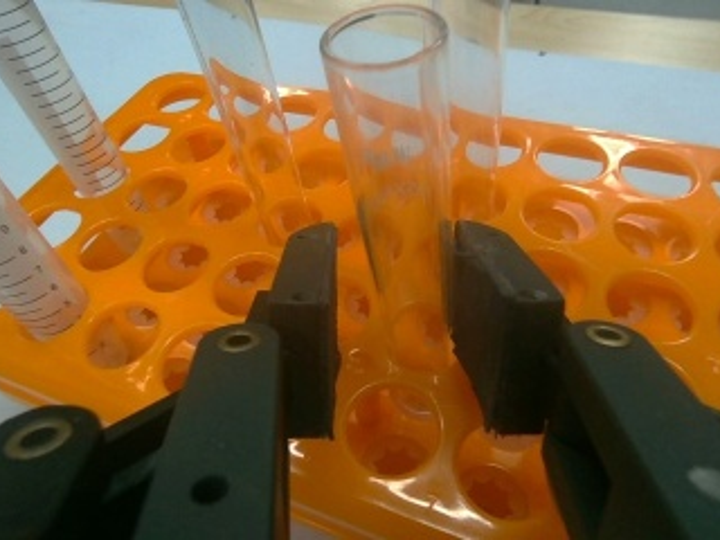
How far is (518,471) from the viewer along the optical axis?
86mm

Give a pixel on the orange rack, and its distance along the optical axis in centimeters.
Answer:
(671,280), 11.1 centimeters

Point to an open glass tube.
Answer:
(392, 169)

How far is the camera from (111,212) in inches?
5.61

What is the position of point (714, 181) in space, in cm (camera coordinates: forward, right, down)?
(13.3, 9.7, -2.4)

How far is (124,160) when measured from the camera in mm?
155

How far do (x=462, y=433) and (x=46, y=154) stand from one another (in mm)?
253

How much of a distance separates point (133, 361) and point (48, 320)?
23 millimetres

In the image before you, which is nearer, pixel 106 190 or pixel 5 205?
pixel 5 205

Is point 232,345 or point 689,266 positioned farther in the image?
point 689,266

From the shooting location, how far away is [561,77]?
0.249 meters

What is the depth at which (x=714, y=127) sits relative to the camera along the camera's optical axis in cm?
21.3

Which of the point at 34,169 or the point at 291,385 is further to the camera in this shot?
the point at 34,169

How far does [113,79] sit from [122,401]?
0.825 feet

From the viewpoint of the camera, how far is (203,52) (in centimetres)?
10.0

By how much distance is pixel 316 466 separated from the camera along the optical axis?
0.092 metres

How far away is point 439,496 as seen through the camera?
0.087 meters

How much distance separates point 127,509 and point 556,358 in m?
0.062

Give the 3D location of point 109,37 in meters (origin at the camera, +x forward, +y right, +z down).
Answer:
(0.324, -0.168, -0.156)
